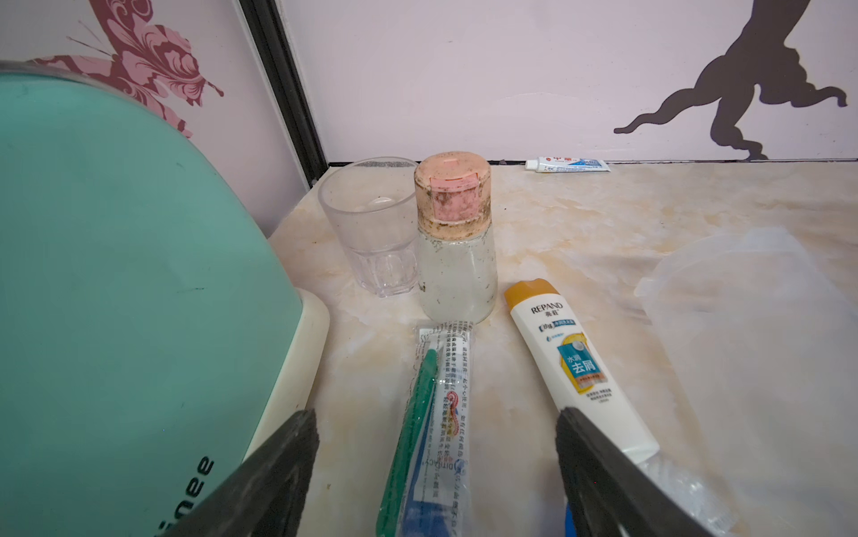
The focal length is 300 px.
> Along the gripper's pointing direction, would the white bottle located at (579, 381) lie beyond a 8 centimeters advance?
No
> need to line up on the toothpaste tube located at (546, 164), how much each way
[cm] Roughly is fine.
15 centimeters right and 1 centimeter up
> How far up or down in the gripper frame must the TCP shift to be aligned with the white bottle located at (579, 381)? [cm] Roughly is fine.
5 centimeters down
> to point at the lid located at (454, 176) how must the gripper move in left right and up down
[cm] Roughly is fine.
1 centimeter right and 5 centimeters up
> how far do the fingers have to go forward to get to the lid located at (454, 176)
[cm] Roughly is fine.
11 centimeters
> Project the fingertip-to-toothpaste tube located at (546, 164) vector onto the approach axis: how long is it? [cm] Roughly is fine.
34 centimeters
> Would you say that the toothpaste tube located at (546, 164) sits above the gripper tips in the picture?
Yes
